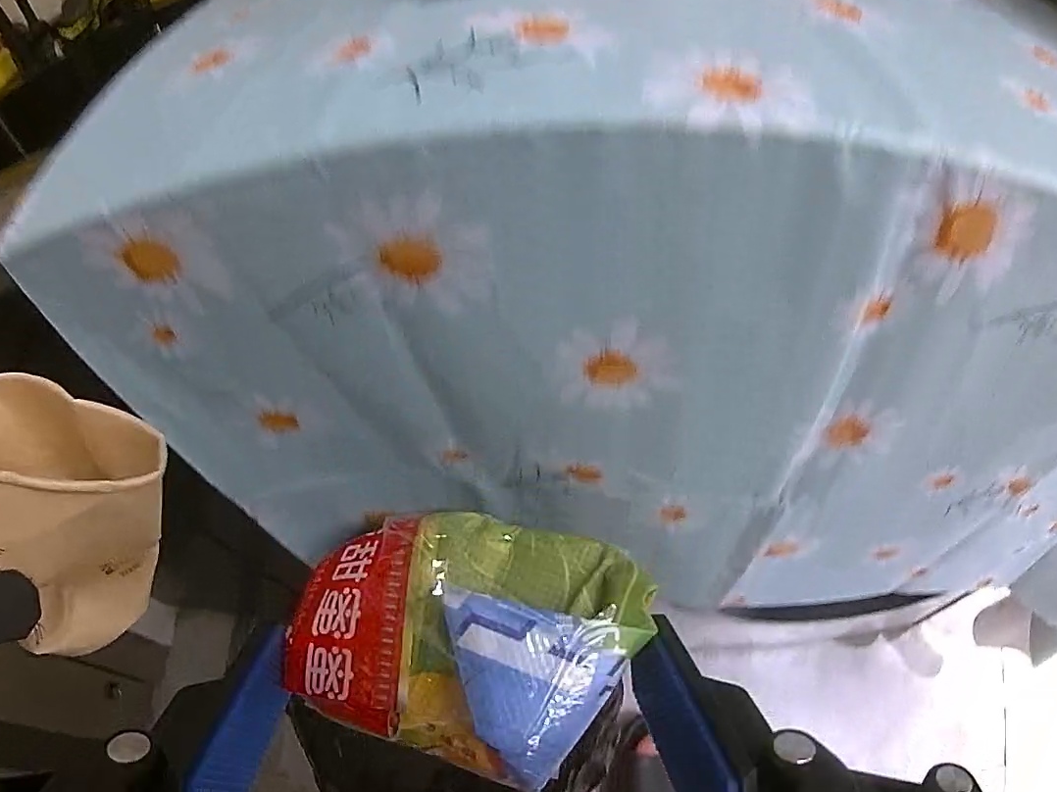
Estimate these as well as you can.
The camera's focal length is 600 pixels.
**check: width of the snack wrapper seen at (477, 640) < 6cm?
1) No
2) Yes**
2

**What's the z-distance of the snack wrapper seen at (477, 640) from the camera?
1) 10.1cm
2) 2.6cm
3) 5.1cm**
1

